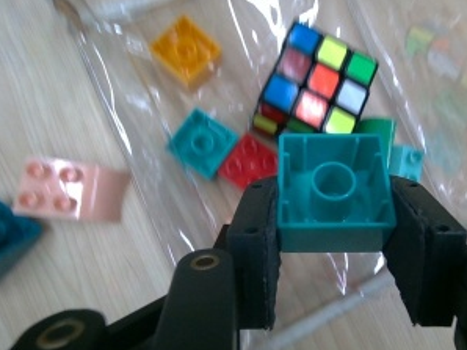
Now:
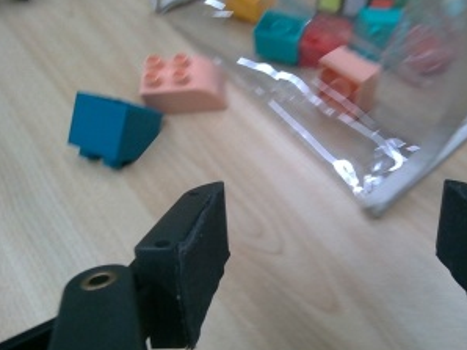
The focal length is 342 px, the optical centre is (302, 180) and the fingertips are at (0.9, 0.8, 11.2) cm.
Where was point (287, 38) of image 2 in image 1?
[207, 159]
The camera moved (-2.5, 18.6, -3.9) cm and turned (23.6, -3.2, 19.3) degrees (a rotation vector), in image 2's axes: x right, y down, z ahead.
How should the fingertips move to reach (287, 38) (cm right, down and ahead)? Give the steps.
Match in image 1: (207, 159)
Lens distortion: small
Corrected for the turn = (207, 159) rotated by (-23.6, 3.2, -19.3) degrees = (244, 334)
Disparity in y = 334 - 38 = 296 px
Pixels from centre = 334 - 180 = 154 px
Depth = (focal length × move down - pixels from centre × move ahead) / disparity = (342 × 18.6 - 154 × (-3.9)) / 296 = (6361.2 - (-600.6)) / 296 = 6961.8 / 296 = 23.5 cm
Right of the camera = (x - centre x) × depth / focal length = (287 - 302) × 23.5 / 342 = -1.0 cm
Down from the camera = (y - centre y) × depth / focal length = (38 - 180) × 23.5 / 342 = -9.8 cm
From the fingertips = (right, down, depth) - fingertips = (-1.0, -9.8, 23.5) - (0.9, 0.8, 11.2) = (-1.9, -10.6, 12.3) cm
Between the fingers? no
